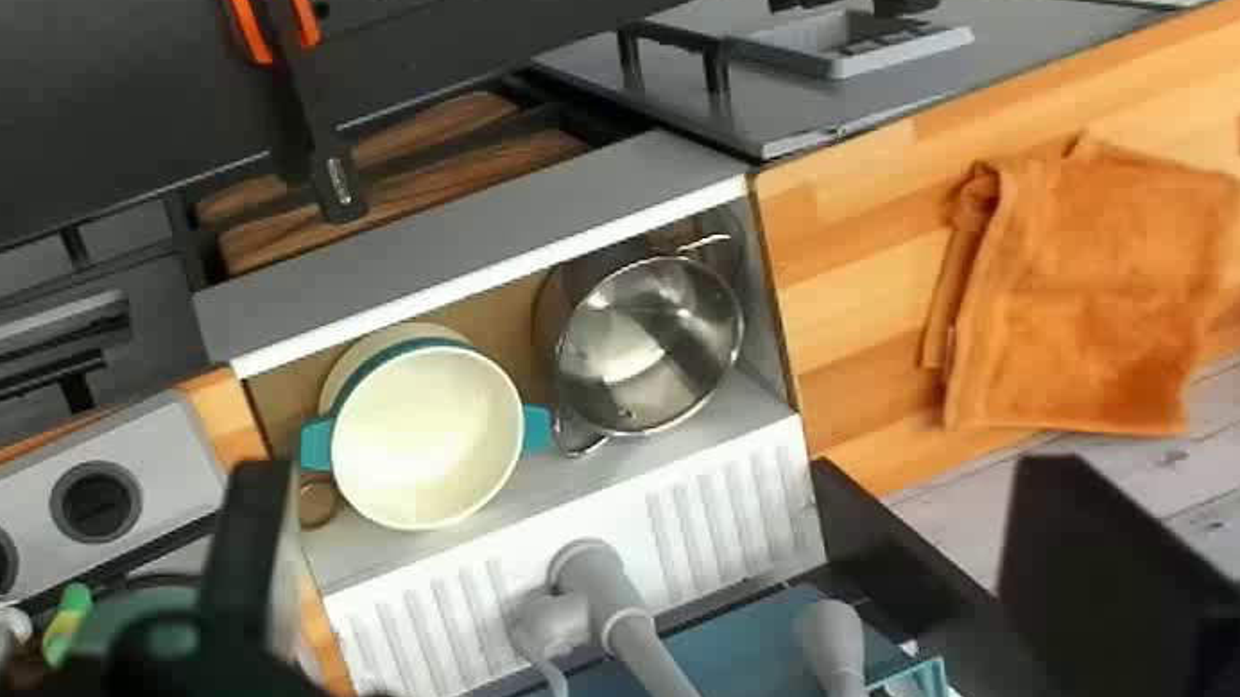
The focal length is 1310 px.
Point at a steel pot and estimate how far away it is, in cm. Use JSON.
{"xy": [651, 343], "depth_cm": 87.1}
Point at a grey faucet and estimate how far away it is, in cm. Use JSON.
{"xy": [637, 636], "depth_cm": 77.7}
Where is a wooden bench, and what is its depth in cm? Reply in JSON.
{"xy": [850, 273], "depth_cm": 81.2}
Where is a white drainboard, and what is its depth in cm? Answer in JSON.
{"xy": [731, 515], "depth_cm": 84.3}
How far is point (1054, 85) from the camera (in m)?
0.81
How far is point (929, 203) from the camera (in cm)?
81.1
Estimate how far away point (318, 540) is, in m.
0.85
